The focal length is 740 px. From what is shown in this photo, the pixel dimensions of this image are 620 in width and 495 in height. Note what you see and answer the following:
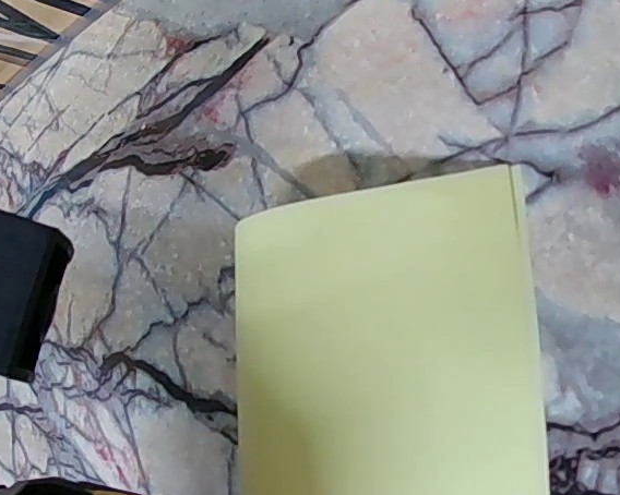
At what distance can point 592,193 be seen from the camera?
16.4cm

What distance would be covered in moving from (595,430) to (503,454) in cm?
2.5

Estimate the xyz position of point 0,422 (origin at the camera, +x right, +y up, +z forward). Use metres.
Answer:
(-0.196, -0.108, 0.422)

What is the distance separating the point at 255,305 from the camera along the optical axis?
0.215 m

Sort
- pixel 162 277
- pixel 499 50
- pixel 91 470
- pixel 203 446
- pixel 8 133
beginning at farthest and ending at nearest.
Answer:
pixel 8 133 > pixel 91 470 > pixel 162 277 > pixel 203 446 > pixel 499 50

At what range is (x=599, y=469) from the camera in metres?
0.148

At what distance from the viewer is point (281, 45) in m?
0.267

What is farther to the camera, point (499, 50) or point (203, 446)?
point (203, 446)

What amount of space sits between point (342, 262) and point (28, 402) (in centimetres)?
26.2

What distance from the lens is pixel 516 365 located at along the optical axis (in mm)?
170

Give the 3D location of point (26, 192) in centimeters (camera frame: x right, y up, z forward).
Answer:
(-18.2, 3.6, 44.5)

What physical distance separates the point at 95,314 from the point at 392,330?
0.191m

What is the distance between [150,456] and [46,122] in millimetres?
253

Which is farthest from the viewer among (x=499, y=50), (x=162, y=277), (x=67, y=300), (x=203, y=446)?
(x=67, y=300)

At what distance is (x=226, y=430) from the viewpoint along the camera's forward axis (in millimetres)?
248

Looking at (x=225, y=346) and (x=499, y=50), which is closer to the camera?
(x=499, y=50)

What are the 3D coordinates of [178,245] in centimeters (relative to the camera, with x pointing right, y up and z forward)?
(-5.3, 0.1, 29.3)

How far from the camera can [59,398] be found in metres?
0.356

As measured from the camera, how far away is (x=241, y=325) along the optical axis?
0.215 metres

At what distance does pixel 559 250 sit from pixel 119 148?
0.800ft

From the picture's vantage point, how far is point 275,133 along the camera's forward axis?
0.258 meters

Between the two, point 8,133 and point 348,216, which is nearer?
point 348,216

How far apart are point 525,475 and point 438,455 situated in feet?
0.081
